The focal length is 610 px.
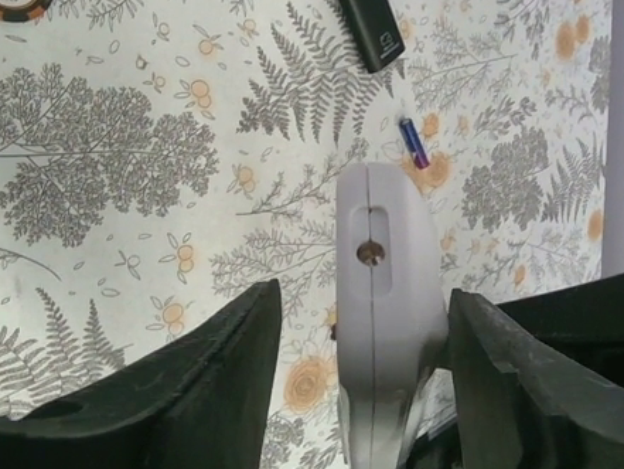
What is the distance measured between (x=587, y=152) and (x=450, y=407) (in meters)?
0.342

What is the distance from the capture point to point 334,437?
482 millimetres

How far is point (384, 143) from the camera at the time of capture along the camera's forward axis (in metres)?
0.464

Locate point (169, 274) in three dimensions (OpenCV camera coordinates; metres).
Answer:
(-0.082, 0.023, 0.367)

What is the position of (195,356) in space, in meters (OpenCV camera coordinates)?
(-0.018, 0.020, 0.101)

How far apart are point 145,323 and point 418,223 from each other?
0.887 ft

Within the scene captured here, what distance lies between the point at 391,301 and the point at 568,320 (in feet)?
0.310

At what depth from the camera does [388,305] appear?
0.377 feet

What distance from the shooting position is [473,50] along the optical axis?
1.693 feet

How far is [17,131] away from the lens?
304mm

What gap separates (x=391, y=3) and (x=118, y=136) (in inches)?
9.01

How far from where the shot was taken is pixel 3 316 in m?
0.313

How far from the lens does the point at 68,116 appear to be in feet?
1.040

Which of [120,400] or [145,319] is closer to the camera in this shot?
[120,400]

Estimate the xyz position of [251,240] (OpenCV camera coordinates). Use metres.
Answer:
(-0.038, 0.004, 0.400)

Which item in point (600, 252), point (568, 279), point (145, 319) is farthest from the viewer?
point (600, 252)

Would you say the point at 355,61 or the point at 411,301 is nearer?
the point at 411,301

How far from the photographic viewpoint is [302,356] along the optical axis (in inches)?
17.49

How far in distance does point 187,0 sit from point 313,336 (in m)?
0.240

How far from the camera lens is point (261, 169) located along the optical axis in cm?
39.5

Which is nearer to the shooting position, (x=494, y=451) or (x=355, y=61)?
(x=494, y=451)

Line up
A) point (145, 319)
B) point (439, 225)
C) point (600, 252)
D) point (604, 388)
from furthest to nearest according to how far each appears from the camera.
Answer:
1. point (600, 252)
2. point (439, 225)
3. point (145, 319)
4. point (604, 388)

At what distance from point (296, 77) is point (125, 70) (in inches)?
4.51
